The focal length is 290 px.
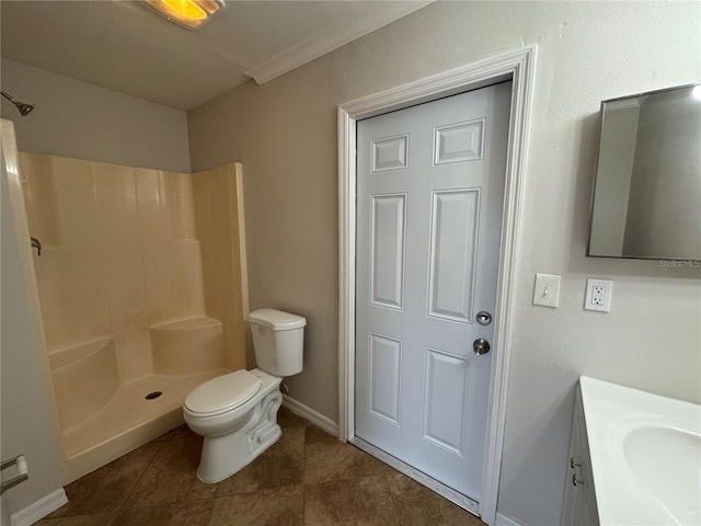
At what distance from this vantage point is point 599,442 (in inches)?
27.3

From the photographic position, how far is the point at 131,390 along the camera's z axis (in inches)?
83.7

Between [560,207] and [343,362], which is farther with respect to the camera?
[343,362]

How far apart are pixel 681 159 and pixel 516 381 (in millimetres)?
883

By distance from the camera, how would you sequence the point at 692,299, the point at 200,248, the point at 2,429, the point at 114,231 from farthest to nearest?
the point at 200,248 > the point at 114,231 > the point at 2,429 > the point at 692,299

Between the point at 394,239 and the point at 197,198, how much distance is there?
1868 mm

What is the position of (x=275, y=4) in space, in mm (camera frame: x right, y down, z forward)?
(-331, -1138, 1266)

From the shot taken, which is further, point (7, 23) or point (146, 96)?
point (146, 96)

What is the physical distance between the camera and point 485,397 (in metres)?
1.31

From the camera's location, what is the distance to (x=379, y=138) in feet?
4.82

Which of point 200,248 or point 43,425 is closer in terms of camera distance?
point 43,425

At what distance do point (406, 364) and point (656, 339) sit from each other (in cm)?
96

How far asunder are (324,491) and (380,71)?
81.7 inches

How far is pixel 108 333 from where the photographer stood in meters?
2.13

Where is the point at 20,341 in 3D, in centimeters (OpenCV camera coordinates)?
(-144, 34, 125)

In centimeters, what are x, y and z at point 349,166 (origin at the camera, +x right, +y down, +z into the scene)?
(0, -51, 150)

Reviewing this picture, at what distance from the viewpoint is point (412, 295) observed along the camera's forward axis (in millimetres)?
1454

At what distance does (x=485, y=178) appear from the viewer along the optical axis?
1.20 metres

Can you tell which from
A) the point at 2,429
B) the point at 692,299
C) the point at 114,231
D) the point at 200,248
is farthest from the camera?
the point at 200,248

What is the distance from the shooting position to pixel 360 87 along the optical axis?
142cm

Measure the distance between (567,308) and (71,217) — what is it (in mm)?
2845

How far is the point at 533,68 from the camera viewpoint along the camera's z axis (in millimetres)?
984

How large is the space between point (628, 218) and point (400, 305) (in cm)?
93
